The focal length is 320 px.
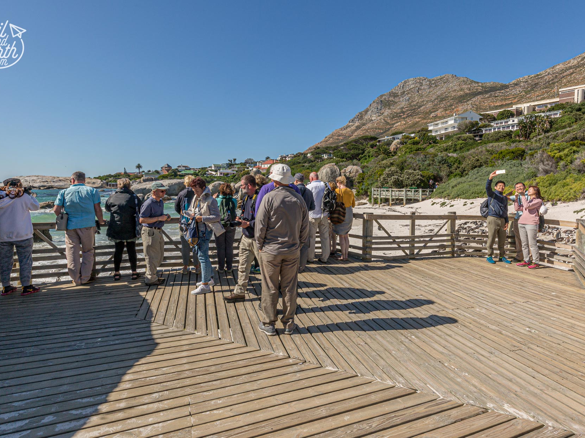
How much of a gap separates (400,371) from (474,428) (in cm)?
70

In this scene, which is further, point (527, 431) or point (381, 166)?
point (381, 166)

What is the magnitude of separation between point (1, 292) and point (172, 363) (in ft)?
12.8

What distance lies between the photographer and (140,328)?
3.61 m

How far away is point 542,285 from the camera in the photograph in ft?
17.5

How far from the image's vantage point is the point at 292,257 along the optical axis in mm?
3367

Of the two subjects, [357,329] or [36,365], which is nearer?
[36,365]

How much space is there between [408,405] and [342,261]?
15.0 ft

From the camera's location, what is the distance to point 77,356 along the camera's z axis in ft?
9.69

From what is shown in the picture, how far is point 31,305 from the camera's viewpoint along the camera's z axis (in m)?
4.30

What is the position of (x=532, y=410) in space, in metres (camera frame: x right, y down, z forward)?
(1.69, 1.35, 2.28)

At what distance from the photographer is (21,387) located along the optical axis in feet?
8.09

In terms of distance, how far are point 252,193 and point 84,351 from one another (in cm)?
257

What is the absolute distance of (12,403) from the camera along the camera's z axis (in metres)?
2.27

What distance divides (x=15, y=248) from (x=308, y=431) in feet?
16.8

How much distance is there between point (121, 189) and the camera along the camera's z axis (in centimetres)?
518

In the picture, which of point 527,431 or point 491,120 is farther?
point 491,120

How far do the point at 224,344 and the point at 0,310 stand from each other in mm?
3152

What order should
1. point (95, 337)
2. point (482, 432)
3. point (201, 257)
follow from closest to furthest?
point (482, 432) < point (95, 337) < point (201, 257)

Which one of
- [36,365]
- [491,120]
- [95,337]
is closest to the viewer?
[36,365]

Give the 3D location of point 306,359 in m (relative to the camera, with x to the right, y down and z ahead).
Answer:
(0.12, 1.28, 2.94)

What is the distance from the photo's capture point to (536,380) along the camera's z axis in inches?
105

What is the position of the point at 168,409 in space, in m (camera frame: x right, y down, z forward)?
(-0.85, 1.31, 2.23)
